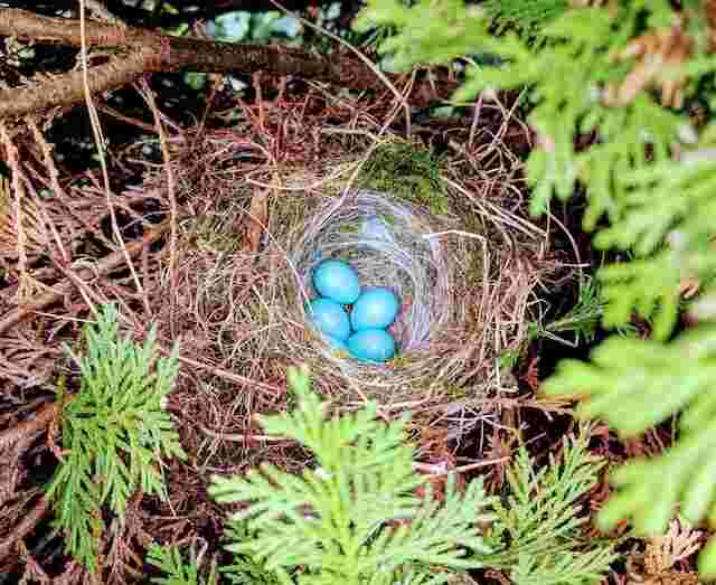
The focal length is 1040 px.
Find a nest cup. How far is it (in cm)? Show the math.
Pixel: (388, 264)
Endpoints: (346, 192), (420, 385)
Size in the image = sqrt((420 - 346)**2 + (385 - 192)**2) = 207 px
True size ~ 7.7 cm
Depth = focal length * true size / size in the image = 1040 * 7.7 / 207 = 38.7 cm
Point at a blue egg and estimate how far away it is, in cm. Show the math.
Pixel: (375, 309)
Endpoints: (350, 323), (395, 295)
Size in the image = sqrt((395 - 350)**2 + (323 - 295)**2) = 53 px
True size ~ 2.0 cm
Depth = focal length * true size / size in the image = 1040 * 2.0 / 53 = 39.2 cm
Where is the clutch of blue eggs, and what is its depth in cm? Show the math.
Pixel: (359, 317)
Endpoints: (318, 265), (388, 359)
Size in the image = sqrt((388 - 318)**2 + (359 - 265)**2) = 117 px
True size ~ 4.5 cm
Depth = focal length * true size / size in the image = 1040 * 4.5 / 117 = 40.0 cm
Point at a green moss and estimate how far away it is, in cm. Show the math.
Pixel: (406, 175)
Endpoints: (371, 157), (449, 200)
Size in the image = sqrt((449 - 371)**2 + (200 - 157)**2) = 89 px
True size ~ 3.1 cm
Depth = focal length * true size / size in the image = 1040 * 3.1 / 89 = 36.2 cm
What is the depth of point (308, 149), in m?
0.347
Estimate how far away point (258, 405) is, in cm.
32.9
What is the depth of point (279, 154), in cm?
34.1
